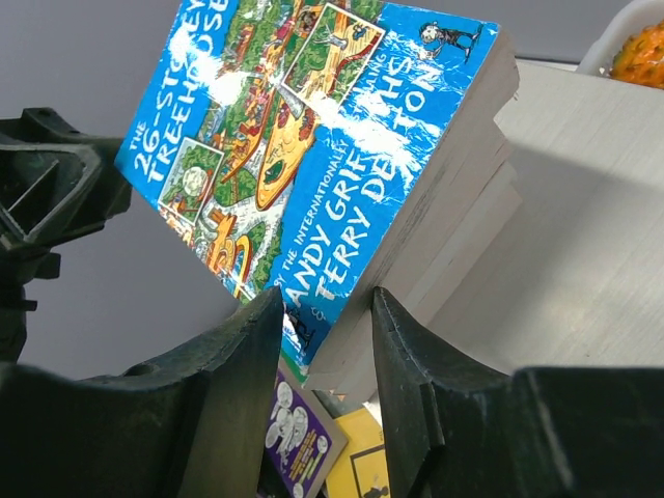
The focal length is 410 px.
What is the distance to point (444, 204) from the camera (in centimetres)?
14.9

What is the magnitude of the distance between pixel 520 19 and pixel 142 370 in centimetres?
63.0

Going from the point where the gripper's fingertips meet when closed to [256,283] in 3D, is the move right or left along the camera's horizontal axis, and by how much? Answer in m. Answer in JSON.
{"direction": "left", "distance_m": 0.028}

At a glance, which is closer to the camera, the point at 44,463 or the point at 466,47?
the point at 44,463

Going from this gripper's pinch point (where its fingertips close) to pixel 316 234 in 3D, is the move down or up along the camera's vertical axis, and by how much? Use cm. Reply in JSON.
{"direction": "up", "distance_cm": 2.3}

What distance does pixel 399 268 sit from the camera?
152 mm

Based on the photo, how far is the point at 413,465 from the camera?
0.067 m

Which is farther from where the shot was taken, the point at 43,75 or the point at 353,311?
the point at 43,75

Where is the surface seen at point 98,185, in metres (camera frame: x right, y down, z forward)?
(-0.167, -0.043, 0.278)

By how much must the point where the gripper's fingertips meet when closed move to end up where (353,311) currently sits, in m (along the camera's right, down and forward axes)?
(0.010, 0.005, -0.004)

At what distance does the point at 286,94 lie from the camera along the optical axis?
16.8 cm

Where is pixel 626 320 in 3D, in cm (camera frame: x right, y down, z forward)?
(11.0, 2.8, 15.5)

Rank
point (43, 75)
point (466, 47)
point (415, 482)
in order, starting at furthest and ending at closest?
point (43, 75)
point (466, 47)
point (415, 482)

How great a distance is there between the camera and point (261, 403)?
0.115 meters

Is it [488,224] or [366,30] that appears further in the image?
[488,224]

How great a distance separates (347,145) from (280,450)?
0.636 metres

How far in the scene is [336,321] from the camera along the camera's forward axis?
0.141 m

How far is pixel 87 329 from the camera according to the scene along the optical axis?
734 mm

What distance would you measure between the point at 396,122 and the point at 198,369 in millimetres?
98

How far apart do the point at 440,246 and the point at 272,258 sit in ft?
0.222

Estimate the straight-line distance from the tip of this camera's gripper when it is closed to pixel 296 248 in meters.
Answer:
0.021

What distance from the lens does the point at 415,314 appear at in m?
0.191

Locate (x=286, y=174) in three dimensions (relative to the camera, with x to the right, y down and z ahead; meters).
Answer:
(-0.021, -0.029, 0.162)

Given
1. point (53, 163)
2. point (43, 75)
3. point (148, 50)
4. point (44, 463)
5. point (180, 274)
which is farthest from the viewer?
point (180, 274)

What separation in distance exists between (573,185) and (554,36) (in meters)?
0.460

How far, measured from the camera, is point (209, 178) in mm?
192

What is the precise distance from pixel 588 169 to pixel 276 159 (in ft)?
0.455
